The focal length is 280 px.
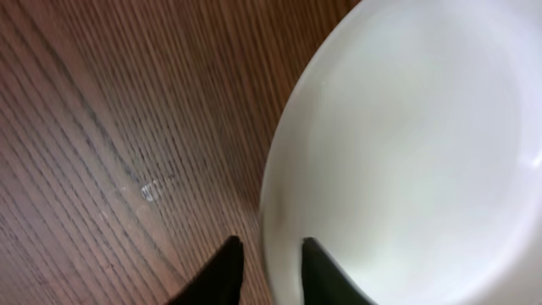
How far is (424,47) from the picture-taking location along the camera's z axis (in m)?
0.145

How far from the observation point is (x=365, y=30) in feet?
0.459

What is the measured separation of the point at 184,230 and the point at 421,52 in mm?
166

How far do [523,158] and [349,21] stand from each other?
135 millimetres

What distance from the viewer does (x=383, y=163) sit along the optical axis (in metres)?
0.161

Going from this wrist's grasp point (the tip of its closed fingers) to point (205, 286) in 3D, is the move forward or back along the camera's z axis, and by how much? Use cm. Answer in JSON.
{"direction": "back", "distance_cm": 3.4}

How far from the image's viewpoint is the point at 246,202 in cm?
16.0

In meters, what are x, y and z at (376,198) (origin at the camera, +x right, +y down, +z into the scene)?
(0.062, 0.027, 0.164)

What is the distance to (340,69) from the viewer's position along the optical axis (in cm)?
14.6

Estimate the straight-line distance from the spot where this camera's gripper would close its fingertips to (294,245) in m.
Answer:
0.070

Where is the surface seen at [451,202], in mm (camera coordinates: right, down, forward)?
(111, 30, 169)

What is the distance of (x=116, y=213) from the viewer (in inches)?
6.21

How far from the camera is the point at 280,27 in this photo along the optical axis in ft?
0.451

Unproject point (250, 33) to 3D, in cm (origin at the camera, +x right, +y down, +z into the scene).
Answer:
(-1.1, -6.0, 13.7)

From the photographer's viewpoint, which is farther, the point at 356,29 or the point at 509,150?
the point at 509,150

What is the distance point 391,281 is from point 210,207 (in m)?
0.123

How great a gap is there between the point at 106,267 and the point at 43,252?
36 mm

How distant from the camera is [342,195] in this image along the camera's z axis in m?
0.161

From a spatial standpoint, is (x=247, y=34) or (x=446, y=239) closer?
(x=247, y=34)

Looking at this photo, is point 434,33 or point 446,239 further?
point 446,239

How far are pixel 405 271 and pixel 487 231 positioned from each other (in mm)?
58

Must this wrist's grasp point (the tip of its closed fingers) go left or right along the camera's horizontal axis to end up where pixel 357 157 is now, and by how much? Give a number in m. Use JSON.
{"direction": "right", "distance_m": 0.050}

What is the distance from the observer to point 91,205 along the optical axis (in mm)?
156

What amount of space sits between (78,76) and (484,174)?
23.6 centimetres

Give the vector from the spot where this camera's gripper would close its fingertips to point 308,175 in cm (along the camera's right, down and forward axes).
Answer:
(2.2, -2.1, 6.2)
